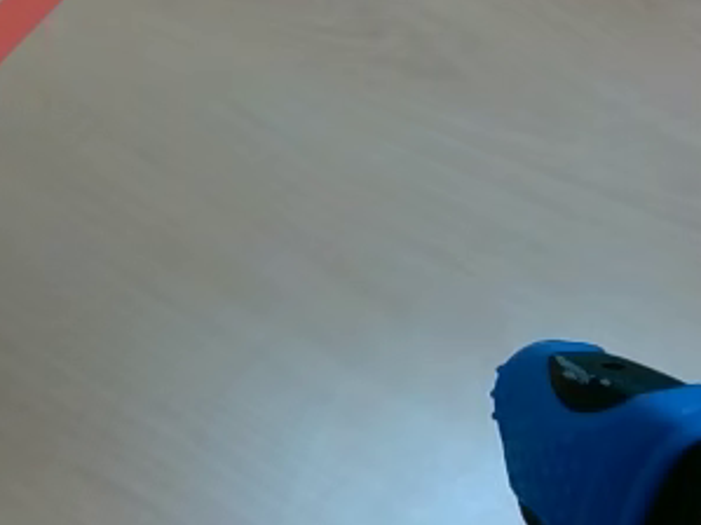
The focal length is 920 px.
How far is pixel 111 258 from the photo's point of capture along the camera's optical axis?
32.4 cm

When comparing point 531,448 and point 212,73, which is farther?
point 212,73

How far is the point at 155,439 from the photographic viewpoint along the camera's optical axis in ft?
0.967

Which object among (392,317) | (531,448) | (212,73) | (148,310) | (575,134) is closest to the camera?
(531,448)

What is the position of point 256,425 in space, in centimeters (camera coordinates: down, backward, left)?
(5.5, -30.7, 3.2)

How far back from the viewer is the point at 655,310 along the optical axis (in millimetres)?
375

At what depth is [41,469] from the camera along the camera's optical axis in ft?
0.914

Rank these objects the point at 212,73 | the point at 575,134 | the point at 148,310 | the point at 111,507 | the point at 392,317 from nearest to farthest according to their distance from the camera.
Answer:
the point at 111,507, the point at 148,310, the point at 392,317, the point at 212,73, the point at 575,134

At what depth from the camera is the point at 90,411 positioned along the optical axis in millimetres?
293

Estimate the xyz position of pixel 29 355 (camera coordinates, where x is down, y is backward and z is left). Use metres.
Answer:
(0.031, -0.297, 0.108)

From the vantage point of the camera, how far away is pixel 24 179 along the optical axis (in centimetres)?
33.1

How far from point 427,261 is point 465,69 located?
10.2 cm

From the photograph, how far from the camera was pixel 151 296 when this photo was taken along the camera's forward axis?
1.052ft

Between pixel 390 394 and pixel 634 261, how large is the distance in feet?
0.402

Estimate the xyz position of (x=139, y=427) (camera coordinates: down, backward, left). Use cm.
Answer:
(5.5, -29.5, 7.0)

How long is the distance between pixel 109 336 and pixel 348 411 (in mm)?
87

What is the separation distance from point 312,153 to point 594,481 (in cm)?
28.5

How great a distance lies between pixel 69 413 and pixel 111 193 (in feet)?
0.292

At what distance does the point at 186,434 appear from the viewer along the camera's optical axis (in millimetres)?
298

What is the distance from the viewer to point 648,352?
1.197 ft

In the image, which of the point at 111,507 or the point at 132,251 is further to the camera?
the point at 132,251

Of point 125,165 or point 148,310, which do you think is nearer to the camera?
point 148,310
